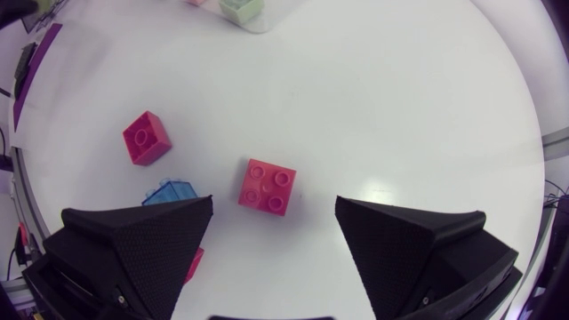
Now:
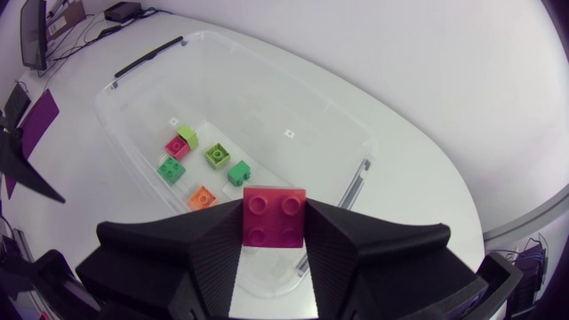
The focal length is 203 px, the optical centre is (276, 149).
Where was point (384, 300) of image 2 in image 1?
on the gripper
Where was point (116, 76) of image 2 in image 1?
out of view
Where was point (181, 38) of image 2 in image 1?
out of view
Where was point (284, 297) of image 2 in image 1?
[318, 99]
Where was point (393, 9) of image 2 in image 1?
out of view
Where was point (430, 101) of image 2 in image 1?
out of view
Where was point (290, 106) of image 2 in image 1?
out of view
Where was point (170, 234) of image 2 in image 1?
on the gripper
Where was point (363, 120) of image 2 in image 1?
out of view
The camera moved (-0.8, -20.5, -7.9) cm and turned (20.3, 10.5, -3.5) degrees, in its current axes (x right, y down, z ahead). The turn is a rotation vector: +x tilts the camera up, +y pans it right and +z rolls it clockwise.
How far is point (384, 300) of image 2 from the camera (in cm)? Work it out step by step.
Match in image 1: it moves with the camera, so can't triangulate
Estimated depth ≈ 2.8 cm
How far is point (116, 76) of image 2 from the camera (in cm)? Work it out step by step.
Match in image 1: out of view, so can't triangulate
Estimated depth ≈ 17.0 cm
